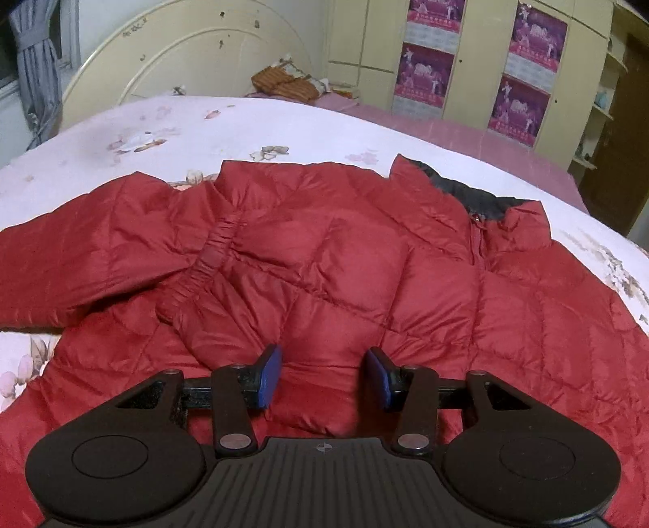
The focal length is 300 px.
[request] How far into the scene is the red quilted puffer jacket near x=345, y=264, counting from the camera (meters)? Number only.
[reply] 0.169
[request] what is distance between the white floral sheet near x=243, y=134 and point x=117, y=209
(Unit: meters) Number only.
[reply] 0.235
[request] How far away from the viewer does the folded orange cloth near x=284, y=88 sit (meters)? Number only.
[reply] 1.383
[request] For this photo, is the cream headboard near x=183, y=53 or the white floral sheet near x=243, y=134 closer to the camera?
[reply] white floral sheet
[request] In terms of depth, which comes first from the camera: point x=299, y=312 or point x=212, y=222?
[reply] point x=299, y=312
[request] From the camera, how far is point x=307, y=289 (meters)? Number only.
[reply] 0.161
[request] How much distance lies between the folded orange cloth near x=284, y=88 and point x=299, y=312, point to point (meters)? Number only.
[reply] 1.639
